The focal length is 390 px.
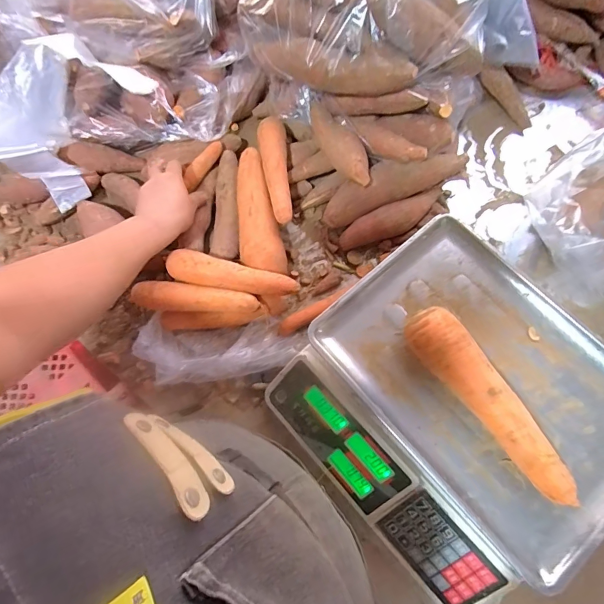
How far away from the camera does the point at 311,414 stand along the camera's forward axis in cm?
47.1

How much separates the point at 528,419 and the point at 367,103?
1.476ft

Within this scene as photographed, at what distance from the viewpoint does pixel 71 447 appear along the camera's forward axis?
0.608 ft

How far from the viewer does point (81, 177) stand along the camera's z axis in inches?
23.47

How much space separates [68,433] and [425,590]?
434 mm

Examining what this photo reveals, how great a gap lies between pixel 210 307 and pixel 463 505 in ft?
1.189

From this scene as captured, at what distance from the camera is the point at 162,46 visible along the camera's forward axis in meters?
0.587

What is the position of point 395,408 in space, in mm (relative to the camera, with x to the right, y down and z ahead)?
(100, 113, 417)

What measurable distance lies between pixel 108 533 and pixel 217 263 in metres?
0.376

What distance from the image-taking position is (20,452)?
16.9 centimetres

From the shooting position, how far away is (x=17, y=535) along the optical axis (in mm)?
154

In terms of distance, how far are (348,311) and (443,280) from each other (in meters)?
0.122

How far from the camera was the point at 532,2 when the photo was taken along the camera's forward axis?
628 millimetres

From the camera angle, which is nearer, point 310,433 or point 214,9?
point 310,433

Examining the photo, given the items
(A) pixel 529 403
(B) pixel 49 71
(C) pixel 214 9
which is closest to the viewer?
(A) pixel 529 403

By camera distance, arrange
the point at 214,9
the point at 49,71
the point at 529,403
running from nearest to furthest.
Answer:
1. the point at 529,403
2. the point at 49,71
3. the point at 214,9

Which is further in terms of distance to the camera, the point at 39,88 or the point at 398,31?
the point at 39,88

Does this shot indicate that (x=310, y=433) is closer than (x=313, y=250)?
Yes

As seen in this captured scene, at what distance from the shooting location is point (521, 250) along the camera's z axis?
1.935ft

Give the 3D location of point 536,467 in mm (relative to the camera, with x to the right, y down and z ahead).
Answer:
(218, 154, 364)

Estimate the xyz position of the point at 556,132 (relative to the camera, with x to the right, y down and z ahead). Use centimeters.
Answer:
(41.3, -27.5, 63.7)

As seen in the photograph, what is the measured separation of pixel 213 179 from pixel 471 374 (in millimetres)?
460

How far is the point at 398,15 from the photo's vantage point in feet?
1.499
